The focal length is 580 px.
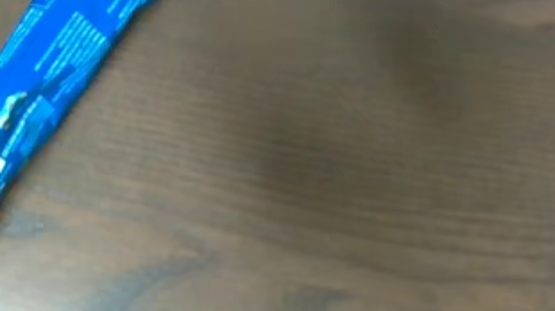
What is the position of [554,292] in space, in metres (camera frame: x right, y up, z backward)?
(0.151, -0.076, -0.339)

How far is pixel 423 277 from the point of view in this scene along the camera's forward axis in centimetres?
32.6

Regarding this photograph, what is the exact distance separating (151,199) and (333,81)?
124 millimetres

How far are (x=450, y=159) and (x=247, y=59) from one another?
129mm

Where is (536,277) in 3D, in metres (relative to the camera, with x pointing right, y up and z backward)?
(0.141, -0.068, -0.339)

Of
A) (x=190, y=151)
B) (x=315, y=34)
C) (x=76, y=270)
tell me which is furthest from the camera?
(x=315, y=34)

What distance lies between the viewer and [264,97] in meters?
0.330

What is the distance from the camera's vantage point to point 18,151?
273mm

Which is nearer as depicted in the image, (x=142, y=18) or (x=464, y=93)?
(x=142, y=18)

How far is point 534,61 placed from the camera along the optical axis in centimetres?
37.0

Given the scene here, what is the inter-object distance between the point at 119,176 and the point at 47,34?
0.082 m

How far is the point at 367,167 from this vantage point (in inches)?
13.12

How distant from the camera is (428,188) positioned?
0.338 meters

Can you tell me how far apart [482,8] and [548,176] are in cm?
10.8

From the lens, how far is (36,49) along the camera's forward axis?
0.879 feet

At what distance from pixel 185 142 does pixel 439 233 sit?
0.149 m

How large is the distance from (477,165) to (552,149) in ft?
0.159

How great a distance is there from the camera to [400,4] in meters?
0.360

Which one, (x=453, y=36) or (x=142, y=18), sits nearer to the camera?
(x=142, y=18)

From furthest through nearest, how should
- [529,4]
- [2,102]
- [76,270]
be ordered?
1. [529,4]
2. [76,270]
3. [2,102]

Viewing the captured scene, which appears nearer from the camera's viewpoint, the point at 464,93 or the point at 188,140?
the point at 188,140

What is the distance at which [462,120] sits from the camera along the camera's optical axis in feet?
1.153

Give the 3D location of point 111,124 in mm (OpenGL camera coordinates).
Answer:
(-90, 17, -309)
